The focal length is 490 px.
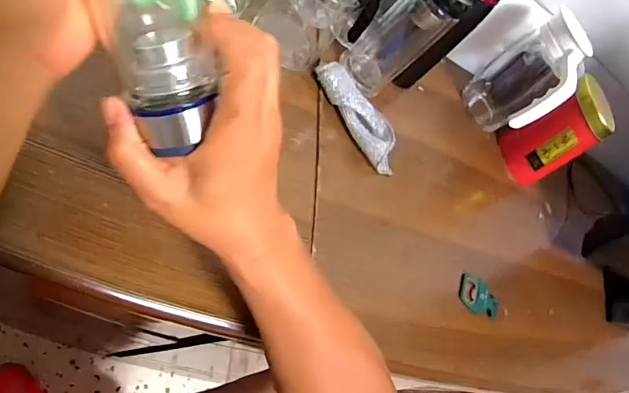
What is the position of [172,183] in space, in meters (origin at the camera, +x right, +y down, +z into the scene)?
(-0.084, -0.007, 0.278)

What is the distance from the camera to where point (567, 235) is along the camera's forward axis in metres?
0.86

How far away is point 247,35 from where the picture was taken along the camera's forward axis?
26.3cm

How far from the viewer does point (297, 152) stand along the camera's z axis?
515 mm

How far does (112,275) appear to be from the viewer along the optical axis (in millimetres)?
356

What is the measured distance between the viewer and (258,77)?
0.26m

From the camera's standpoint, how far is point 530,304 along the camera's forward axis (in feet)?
2.25

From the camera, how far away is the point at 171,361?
1171 mm

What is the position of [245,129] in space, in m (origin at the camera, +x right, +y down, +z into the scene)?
(-0.038, -0.037, 0.262)

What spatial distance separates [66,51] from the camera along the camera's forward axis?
0.800 ft

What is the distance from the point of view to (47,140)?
0.35m
